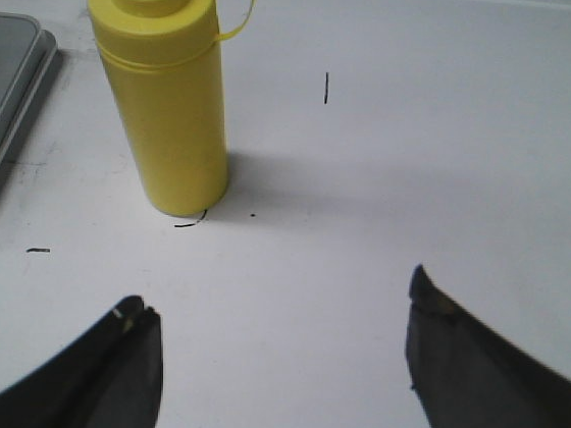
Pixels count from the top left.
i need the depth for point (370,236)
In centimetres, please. 36.5 cm.
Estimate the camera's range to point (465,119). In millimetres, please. 428 mm.
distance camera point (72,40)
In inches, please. 17.6 in.
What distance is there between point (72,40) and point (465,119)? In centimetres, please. 35.4 cm.
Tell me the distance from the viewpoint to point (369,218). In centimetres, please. 37.3 cm.
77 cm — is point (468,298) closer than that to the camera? Yes.
